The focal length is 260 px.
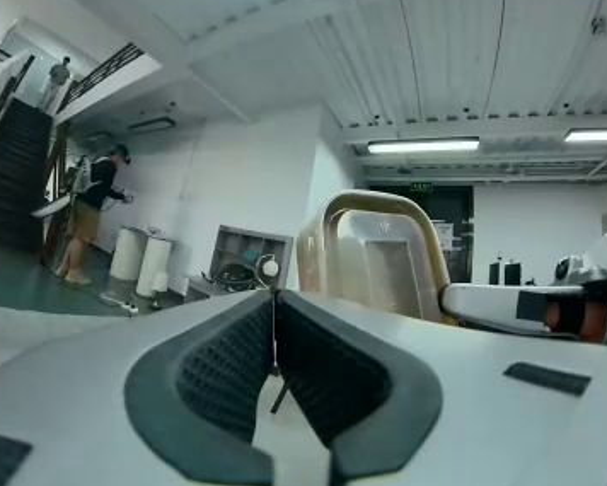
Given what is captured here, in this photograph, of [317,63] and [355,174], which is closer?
[317,63]

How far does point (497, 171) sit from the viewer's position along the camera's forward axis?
4.010m

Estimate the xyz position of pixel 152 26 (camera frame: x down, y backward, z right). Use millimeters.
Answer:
(-1935, -1585, -1408)

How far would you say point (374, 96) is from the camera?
2625 millimetres

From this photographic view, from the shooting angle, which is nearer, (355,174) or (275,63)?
(275,63)

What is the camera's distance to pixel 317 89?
8.597ft

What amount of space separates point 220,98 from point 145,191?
2495mm

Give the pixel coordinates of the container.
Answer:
(387, 251)

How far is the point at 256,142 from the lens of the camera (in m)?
3.159

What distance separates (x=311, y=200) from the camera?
2.823 m

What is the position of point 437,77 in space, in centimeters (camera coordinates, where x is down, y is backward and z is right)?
(-158.4, -214.0, 142.8)

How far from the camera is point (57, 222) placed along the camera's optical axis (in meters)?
2.872

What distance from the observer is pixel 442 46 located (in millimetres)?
1724

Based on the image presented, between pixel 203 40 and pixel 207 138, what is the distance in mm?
1879

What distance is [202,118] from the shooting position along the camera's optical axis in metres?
3.701

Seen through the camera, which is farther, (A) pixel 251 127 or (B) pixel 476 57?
(A) pixel 251 127

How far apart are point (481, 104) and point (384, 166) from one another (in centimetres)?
224.6

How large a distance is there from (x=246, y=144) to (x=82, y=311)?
8.824 feet
